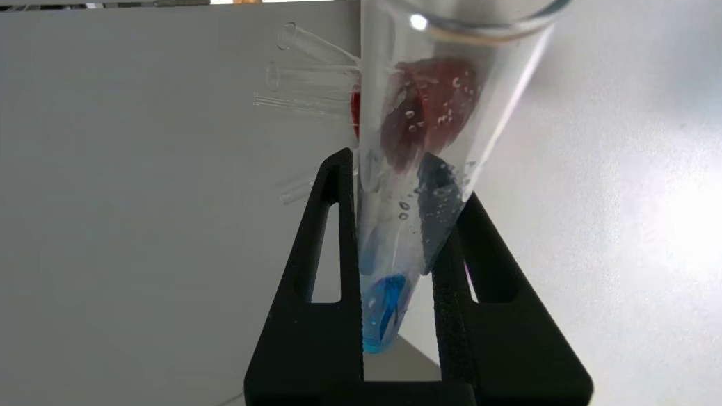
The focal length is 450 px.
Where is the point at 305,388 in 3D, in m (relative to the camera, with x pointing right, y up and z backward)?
(-0.008, -0.028, -0.068)

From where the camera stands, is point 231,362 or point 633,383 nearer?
point 633,383

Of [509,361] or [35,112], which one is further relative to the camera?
[35,112]

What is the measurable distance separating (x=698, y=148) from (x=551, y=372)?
0.266 m

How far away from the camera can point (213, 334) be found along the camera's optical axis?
0.470 m

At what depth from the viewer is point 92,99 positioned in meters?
0.332

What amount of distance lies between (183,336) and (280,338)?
1.384ft

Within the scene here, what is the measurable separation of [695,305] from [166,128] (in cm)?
40.9

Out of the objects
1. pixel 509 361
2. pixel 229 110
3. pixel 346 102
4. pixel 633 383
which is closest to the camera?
pixel 509 361

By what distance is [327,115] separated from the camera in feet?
1.558

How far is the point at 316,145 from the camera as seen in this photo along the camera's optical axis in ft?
1.570

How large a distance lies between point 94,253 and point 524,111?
36.9cm

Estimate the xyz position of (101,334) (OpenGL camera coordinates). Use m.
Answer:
(-0.231, -0.116, -0.395)

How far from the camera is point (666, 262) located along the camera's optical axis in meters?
0.300

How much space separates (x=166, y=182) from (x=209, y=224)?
0.061 metres

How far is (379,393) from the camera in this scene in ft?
0.213

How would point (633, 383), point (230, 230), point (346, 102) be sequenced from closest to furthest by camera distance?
point (633, 383) < point (230, 230) < point (346, 102)

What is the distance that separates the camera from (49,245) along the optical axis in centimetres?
34.7

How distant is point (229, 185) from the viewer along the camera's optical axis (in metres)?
0.428

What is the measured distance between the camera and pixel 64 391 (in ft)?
1.274

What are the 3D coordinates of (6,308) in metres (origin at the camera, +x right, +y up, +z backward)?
(-0.275, -0.082, -0.341)

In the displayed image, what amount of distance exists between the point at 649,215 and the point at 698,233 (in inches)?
1.09

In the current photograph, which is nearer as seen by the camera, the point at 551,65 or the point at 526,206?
the point at 551,65
